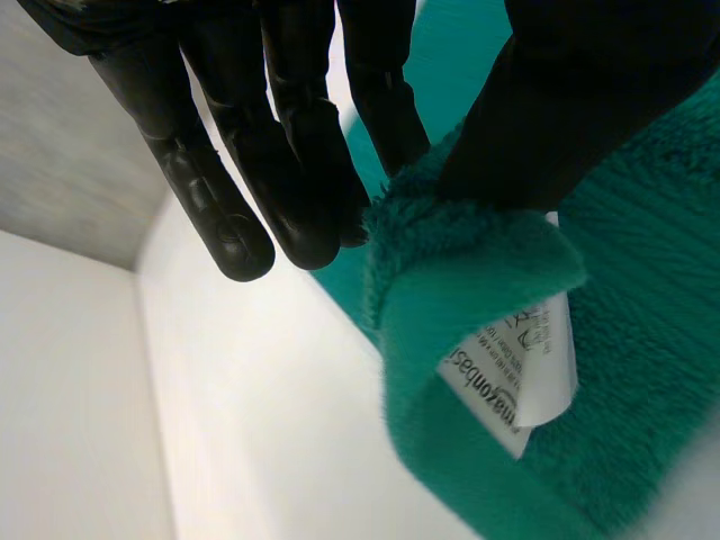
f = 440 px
How far is the spot at pixel (x=74, y=104) from where the picture was taken? Roughly is fine. -> around 22 inches
Need to know the nearer one: the spot at pixel (x=154, y=387) or the spot at pixel (x=150, y=267). -> the spot at pixel (x=154, y=387)
Which one is farther, camera-wise: the spot at pixel (x=141, y=231) or the spot at pixel (x=143, y=399)? -> the spot at pixel (x=141, y=231)
Depth-wise, the spot at pixel (x=55, y=224) or the spot at pixel (x=51, y=474): which comes first? -> the spot at pixel (x=51, y=474)
Work out how far the spot at pixel (x=154, y=387) is from the spot at pixel (x=55, y=224). Roughly is fine. -> around 12 inches
Using depth, how far is the spot at pixel (x=150, y=267) from the spot at pixel (x=143, y=399)? Roughly is fine. -> around 9 inches
What's the spatial distance between the spot at pixel (x=74, y=104) and the spot at pixel (x=141, y=231)? Roughly is fine. -> around 7 inches
